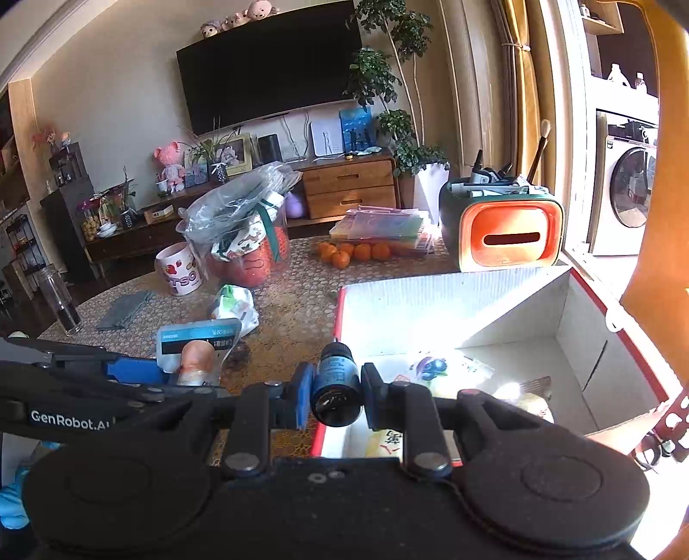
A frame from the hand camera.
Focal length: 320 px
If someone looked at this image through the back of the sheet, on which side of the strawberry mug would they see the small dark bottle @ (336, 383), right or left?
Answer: left
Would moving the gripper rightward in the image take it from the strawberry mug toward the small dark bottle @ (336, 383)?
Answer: yes
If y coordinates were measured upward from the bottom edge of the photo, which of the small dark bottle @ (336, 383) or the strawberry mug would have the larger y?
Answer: the strawberry mug
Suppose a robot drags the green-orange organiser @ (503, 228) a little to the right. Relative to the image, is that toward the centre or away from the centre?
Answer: away from the centre
